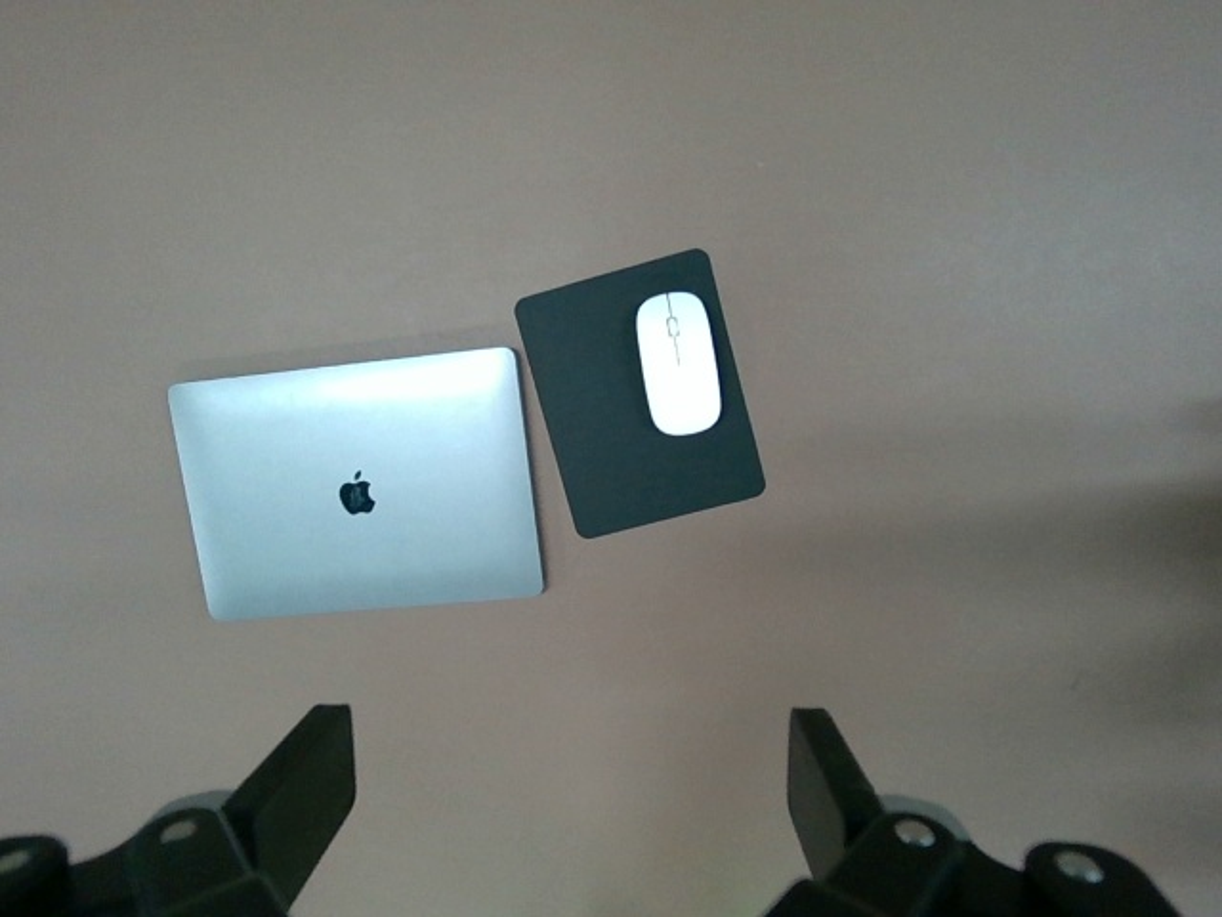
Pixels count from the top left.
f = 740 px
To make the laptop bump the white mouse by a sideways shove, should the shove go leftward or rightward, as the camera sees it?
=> rightward
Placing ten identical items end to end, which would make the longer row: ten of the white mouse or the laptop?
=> the laptop
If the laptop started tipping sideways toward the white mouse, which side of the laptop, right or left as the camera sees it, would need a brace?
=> right
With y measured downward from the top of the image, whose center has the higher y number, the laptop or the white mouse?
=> the laptop
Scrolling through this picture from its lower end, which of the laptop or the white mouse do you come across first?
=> the laptop
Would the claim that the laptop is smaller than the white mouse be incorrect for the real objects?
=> yes
